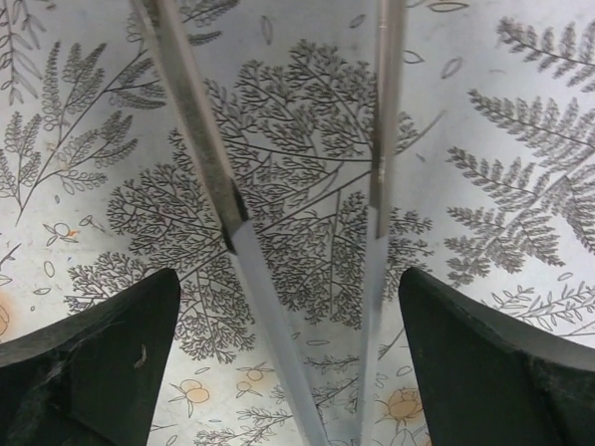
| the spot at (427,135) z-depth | 135mm |
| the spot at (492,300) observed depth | 162mm |
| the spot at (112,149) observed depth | 141mm |
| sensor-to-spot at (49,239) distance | 158mm |
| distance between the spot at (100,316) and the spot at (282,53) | 86mm |
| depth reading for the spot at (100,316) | 98mm |
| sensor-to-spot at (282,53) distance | 125mm |
